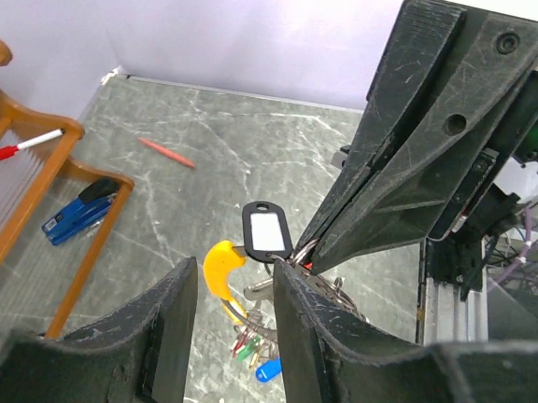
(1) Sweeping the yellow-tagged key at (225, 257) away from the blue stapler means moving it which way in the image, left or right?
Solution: Right
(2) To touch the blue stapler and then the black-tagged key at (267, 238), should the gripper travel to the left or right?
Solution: Right
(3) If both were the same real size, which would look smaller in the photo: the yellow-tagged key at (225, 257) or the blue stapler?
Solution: The blue stapler
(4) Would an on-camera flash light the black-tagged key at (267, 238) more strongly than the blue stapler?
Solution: Yes
